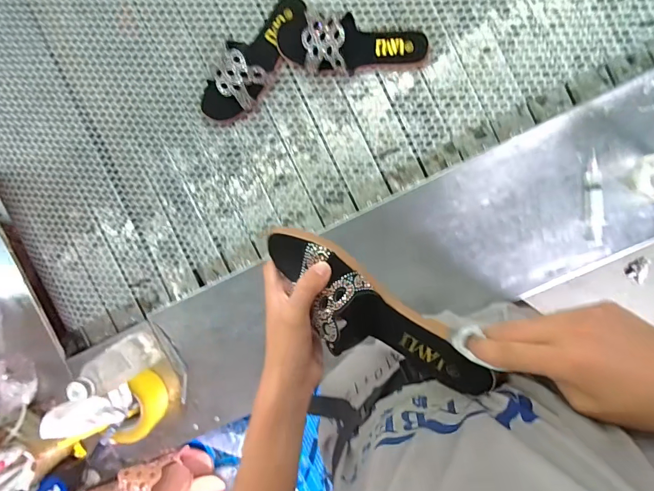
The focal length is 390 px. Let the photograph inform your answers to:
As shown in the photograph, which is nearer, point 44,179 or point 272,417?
point 272,417

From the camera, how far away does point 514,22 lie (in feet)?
2.051

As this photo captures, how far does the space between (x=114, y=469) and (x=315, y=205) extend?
2.094 ft

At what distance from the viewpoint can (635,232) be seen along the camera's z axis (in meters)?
0.605

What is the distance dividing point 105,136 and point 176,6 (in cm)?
27.1

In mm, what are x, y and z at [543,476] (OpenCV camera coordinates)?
(117, 124, 209)

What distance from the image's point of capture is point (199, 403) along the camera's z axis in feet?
2.422

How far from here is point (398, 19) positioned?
0.646m

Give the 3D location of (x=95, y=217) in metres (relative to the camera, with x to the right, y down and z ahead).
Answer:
(-0.448, -0.055, 0.763)

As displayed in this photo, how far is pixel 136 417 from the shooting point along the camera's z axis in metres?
0.712

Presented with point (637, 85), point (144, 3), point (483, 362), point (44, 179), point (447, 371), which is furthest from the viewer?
point (44, 179)

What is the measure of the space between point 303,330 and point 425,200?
366mm

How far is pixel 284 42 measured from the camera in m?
0.649

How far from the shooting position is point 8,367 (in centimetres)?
77.4

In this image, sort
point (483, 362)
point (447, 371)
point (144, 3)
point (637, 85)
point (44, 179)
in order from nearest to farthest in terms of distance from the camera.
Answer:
point (483, 362) → point (447, 371) → point (637, 85) → point (144, 3) → point (44, 179)

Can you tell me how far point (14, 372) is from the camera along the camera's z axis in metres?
0.769

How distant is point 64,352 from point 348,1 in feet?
2.772

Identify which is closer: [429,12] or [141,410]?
[429,12]

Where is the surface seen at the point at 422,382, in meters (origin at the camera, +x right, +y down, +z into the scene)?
(0.092, 0.131, 0.375)

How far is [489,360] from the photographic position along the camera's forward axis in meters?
0.308

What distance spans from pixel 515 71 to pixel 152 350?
789mm

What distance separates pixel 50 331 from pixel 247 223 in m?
0.448
